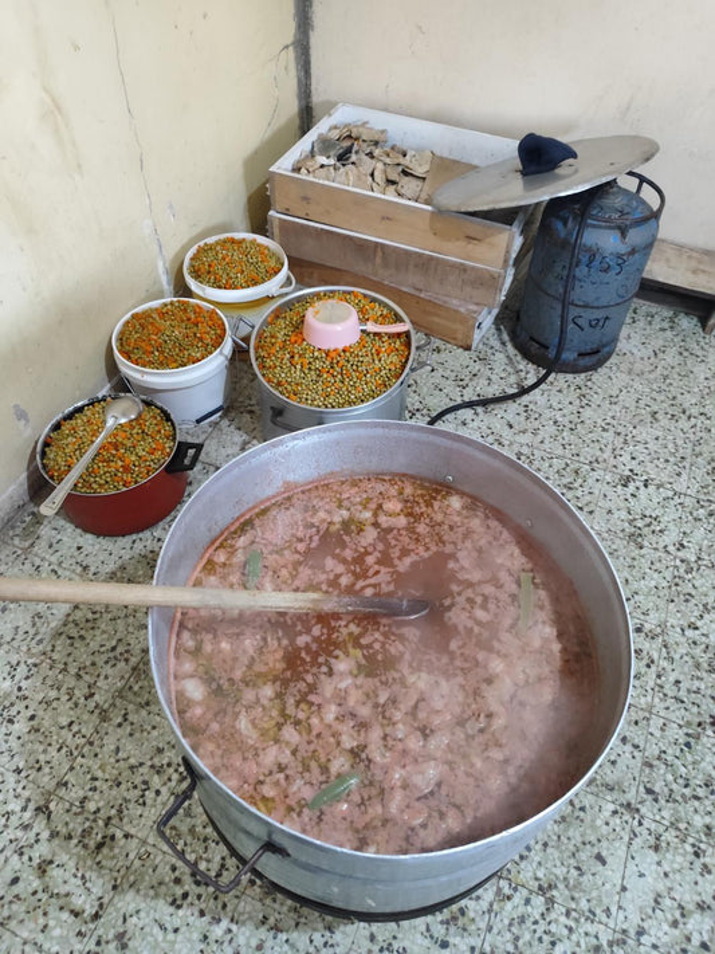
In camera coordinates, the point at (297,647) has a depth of 1.42 metres.
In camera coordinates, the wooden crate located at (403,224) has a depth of 2.02 metres.
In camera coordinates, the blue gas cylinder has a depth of 1.96 metres.
